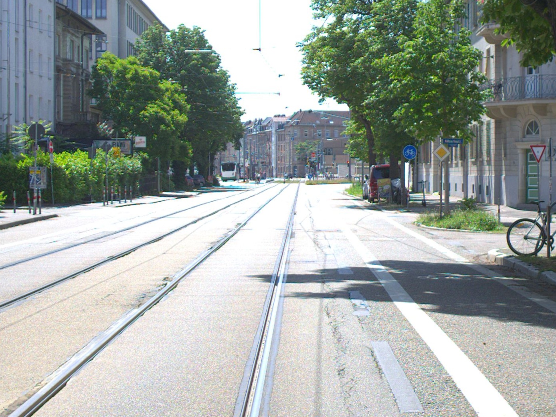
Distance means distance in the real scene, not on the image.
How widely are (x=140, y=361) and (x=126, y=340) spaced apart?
1.25m

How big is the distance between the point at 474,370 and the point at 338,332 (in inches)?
94.9

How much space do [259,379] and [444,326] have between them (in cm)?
362

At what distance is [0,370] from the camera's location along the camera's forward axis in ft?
33.2

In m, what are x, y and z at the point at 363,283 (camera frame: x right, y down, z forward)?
(1.12, 0.97, 17.97)

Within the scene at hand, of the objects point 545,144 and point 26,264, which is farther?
point 545,144

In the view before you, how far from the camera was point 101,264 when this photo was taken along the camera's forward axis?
70.1 ft

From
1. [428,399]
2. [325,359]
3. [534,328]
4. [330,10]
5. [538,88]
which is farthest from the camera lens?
[330,10]

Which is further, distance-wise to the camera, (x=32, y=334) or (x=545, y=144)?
(x=545, y=144)

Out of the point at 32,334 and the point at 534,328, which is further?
the point at 534,328

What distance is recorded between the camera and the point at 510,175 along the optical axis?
201 feet

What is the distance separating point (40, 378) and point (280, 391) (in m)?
1.78

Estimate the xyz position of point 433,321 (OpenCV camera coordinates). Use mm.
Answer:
(1525, 1102, 13468)

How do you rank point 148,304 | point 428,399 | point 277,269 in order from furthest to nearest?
point 277,269 → point 148,304 → point 428,399

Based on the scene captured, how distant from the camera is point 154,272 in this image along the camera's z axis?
19.5 meters

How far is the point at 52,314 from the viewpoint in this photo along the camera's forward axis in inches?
547

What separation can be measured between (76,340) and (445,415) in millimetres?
4416

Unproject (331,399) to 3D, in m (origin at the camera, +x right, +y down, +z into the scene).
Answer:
(0.35, 1.24, 8.98)

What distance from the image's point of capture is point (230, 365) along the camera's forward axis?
10.5 metres

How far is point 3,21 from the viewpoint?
249 ft

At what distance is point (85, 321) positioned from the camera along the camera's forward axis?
43.5ft

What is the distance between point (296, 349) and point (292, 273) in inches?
321

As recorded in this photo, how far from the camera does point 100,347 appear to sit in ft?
37.8
